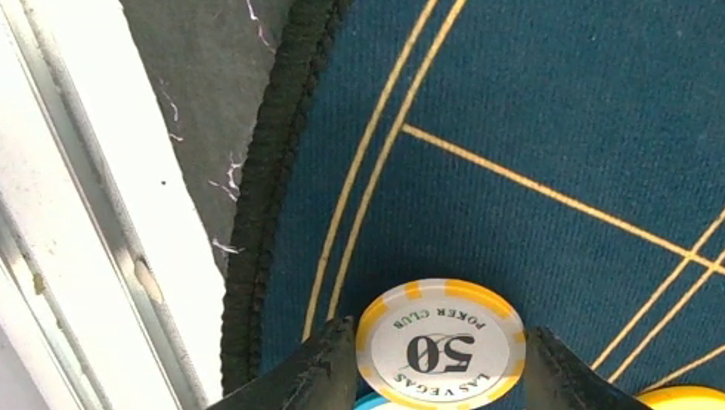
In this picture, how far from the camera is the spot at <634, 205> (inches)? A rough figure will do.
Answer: Roughly 5 inches.
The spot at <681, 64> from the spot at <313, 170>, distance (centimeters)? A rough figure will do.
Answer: It's about 8 centimeters.
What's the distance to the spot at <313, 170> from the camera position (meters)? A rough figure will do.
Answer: It's about 0.14 meters away.
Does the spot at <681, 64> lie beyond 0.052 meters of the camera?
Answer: Yes.
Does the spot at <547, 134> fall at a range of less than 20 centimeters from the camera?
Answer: Yes.
